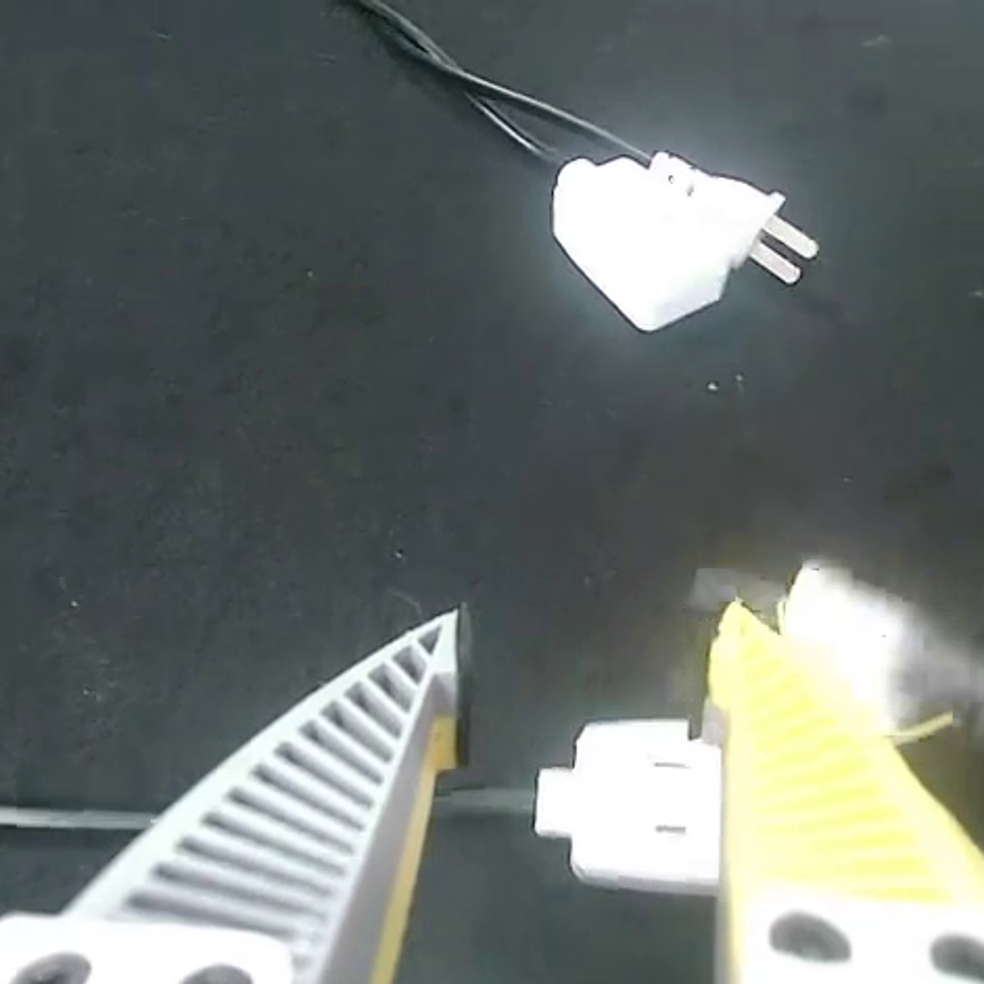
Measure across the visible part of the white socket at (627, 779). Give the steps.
Real size ≈ 3.0 cm
Opposite edges: (624, 888), (630, 721)
Apparent size = √((630 - 624)² + (888 - 721)²) = 167 px
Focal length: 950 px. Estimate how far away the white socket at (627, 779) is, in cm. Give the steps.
Depth = focal length · real size / apparent size = 950 · 3.0 / 167 = 17.1 cm
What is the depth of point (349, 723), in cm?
10.9
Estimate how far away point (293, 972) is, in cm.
7.3
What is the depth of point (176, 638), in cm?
20.2
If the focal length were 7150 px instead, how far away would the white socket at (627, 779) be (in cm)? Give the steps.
Depth = focal length · real size / apparent size = 7150 · 3.0 / 167 = 128.4 cm
